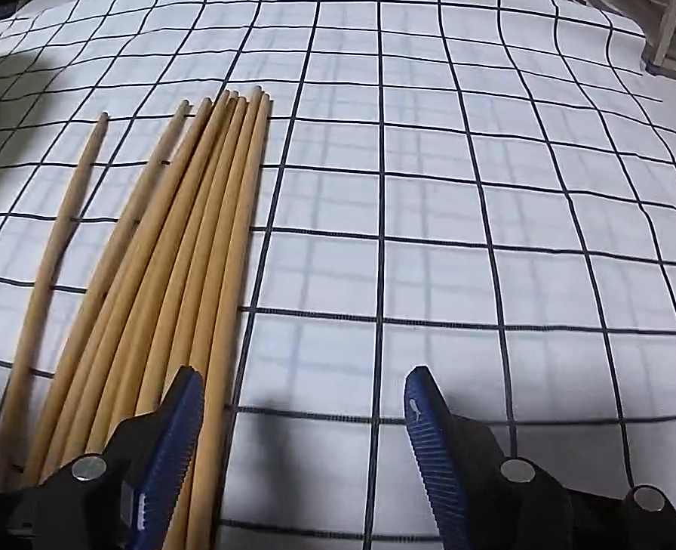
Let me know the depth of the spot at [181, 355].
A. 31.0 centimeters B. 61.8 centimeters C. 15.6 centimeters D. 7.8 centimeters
C.

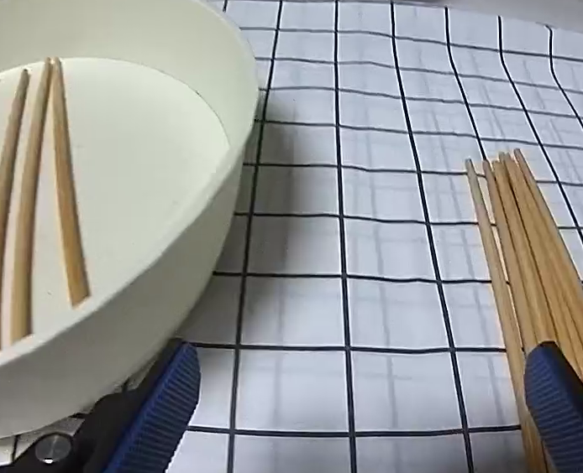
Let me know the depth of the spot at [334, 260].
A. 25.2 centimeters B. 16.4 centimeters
A.

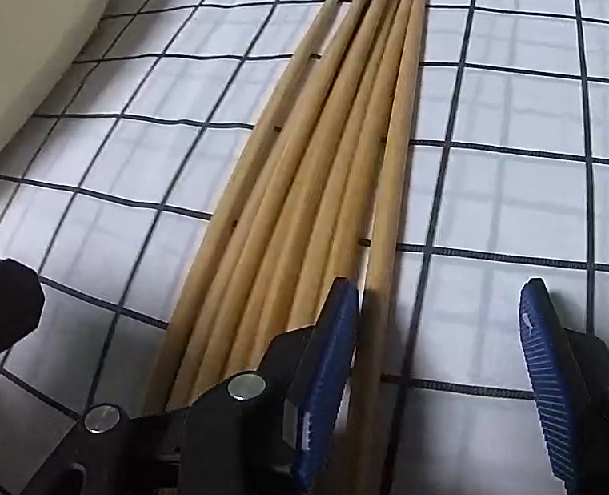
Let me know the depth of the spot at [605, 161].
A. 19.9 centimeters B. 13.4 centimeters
B.

